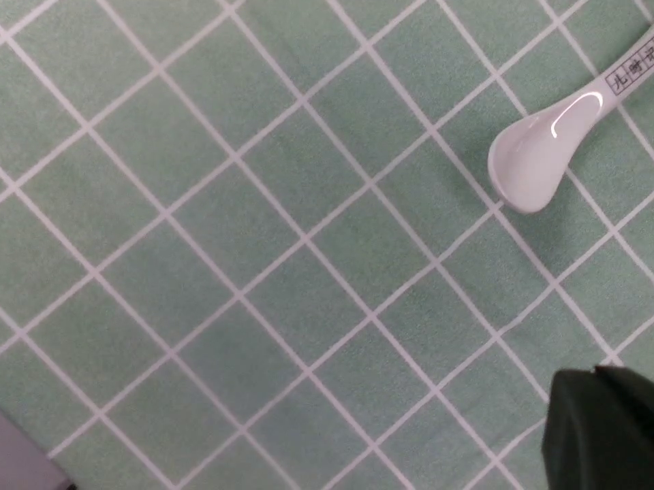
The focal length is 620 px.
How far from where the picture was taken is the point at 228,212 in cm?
28.2

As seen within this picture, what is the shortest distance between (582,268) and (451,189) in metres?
0.078

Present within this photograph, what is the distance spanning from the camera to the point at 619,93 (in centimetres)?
28.8

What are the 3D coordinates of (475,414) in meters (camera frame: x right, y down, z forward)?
(0.073, 0.083, 0.298)

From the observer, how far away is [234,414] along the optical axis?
11.32 inches

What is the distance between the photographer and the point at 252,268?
0.285 m

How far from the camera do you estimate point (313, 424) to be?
0.955 ft

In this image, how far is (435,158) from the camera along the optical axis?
0.289m

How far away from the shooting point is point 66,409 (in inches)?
11.03

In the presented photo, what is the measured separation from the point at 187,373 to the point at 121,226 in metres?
0.072

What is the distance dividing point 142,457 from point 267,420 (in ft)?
0.189

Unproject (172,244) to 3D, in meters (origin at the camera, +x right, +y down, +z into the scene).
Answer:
(-0.068, 0.000, 0.281)

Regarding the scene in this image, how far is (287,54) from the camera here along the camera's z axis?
0.920ft

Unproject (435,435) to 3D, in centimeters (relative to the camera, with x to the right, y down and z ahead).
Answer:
(5.3, 9.3, 29.6)

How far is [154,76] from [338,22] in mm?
85

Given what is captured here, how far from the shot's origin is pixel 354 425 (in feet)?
0.961

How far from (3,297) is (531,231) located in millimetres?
240

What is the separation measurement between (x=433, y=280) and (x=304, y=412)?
0.286 ft

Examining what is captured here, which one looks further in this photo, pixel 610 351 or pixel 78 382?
pixel 610 351

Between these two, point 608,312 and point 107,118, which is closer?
point 107,118
